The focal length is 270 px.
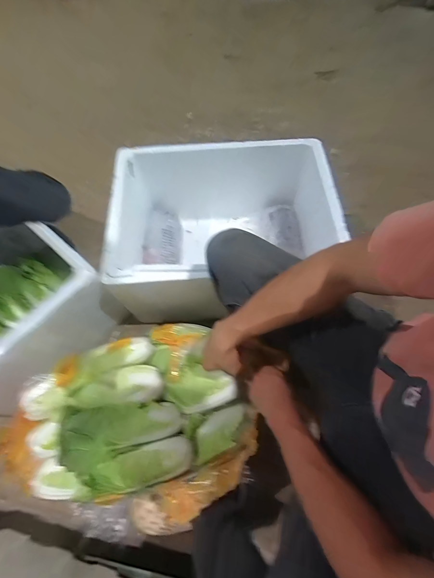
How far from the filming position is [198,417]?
607 millimetres

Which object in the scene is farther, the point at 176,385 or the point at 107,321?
the point at 107,321

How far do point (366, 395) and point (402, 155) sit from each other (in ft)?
4.647

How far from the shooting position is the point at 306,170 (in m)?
0.821

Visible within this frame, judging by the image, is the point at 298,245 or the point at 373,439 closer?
the point at 373,439

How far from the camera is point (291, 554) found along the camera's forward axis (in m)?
0.395

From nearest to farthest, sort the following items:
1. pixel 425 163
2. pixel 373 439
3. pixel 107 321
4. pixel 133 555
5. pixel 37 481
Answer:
pixel 373 439, pixel 37 481, pixel 133 555, pixel 107 321, pixel 425 163

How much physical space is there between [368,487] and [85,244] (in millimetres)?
1107

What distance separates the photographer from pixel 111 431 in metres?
0.575

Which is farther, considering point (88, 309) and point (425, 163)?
point (425, 163)

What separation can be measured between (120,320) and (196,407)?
46.7cm

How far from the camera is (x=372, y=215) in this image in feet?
3.723

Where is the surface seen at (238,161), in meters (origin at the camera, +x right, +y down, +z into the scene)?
(0.068, -0.397, 0.841)

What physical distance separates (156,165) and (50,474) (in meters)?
0.838

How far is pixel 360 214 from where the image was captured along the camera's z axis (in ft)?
3.719

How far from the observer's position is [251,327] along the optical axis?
444 millimetres

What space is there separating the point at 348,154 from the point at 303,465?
1319 millimetres

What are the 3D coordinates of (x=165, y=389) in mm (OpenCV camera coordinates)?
(-119, 232, 621)

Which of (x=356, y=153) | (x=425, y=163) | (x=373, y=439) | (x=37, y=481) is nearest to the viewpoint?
(x=373, y=439)

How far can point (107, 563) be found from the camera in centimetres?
56.8

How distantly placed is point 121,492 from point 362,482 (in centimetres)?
46.2

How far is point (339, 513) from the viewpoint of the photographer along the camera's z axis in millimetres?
317

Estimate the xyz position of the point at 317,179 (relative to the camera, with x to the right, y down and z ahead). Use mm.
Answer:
(291, -318, 783)
